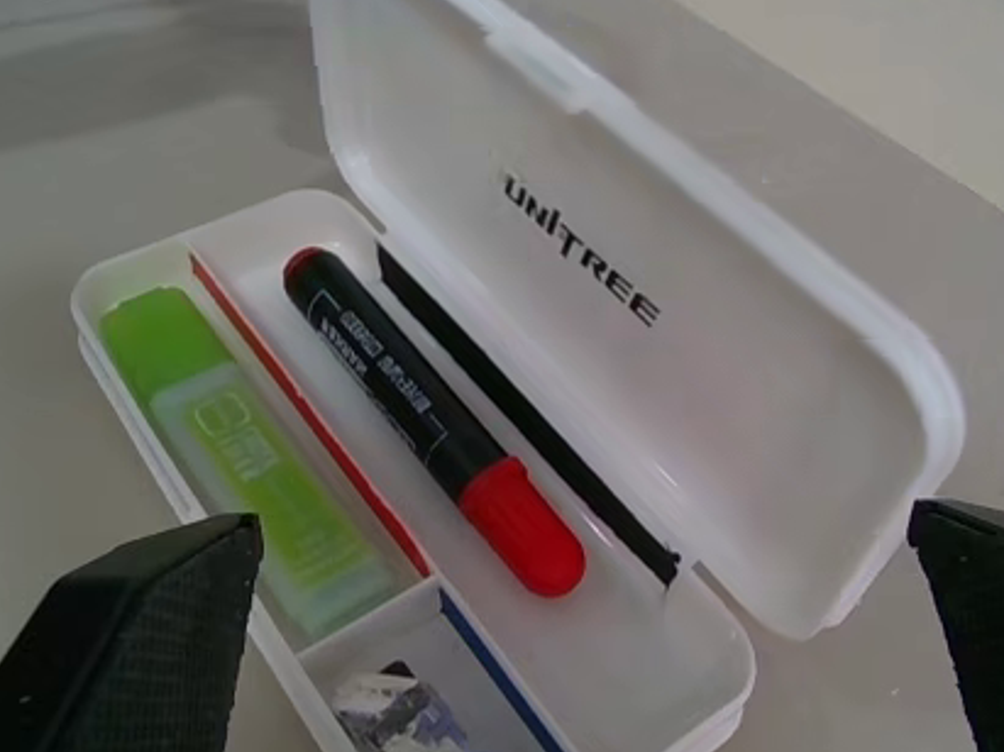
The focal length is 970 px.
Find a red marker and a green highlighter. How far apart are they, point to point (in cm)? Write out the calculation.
Red marker: pixel (470, 467), depth ≈ 25.2 cm
Green highlighter: pixel (323, 572), depth ≈ 24.2 cm
Gap in the image plane ≈ 4.5 cm
Depth gap = 25.2 - 24.2 = 1.0 cm
Total distance = sqrt(gap in the image plane^2 + depth gap^2) = sqrt(4.5^2 + 1.0^2) = 4.6 cm
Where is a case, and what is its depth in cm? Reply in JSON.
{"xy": [768, 357], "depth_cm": 18.7}
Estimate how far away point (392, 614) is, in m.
0.234
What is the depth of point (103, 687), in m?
0.066
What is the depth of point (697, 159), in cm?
18.6
